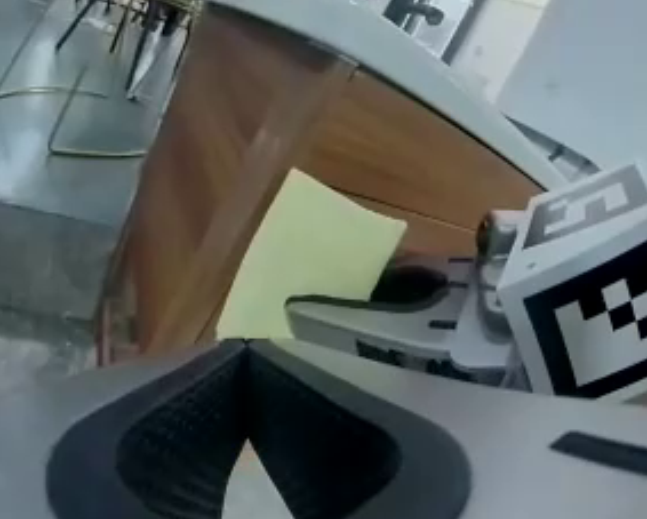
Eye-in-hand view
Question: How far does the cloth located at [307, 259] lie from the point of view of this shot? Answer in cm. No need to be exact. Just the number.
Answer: 20

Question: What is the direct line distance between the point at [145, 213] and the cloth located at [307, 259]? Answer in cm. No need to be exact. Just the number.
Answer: 34

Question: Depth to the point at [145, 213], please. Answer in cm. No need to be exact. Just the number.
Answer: 44

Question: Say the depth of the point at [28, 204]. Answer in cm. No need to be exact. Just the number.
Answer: 47

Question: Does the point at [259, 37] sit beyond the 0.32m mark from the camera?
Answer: Nope.

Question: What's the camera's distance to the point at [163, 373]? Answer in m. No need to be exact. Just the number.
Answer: 0.08

